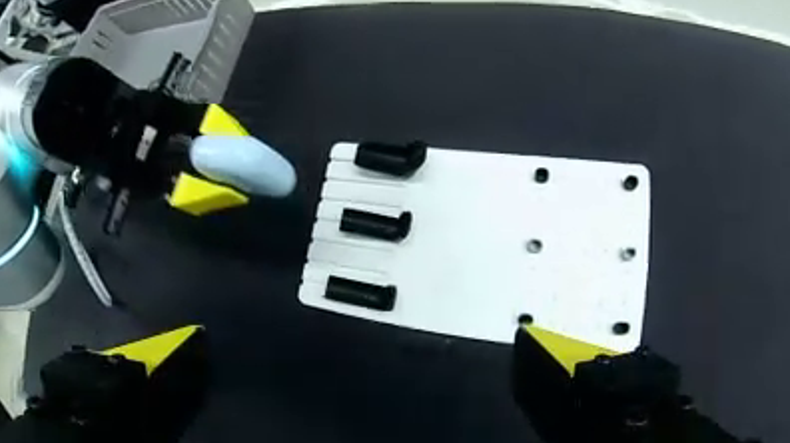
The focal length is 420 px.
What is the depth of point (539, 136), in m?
0.356
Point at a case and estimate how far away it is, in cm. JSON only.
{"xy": [250, 166], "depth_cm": 20.1}
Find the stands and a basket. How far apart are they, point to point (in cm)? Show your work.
Stands: at (374, 224), depth ≈ 34.9 cm
Basket: at (168, 30), depth ≈ 59.1 cm
Difference across the image ≈ 43.6 cm
Depth difference = 59.1 - 34.9 = 24.2 cm
Straight-line distance = √(difference across the image² + depth difference²) = √(43.6² + 24.2²) = 49.9 cm
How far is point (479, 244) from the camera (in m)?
0.338
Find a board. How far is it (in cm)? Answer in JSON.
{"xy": [501, 248], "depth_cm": 33.1}
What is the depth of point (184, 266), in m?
0.424
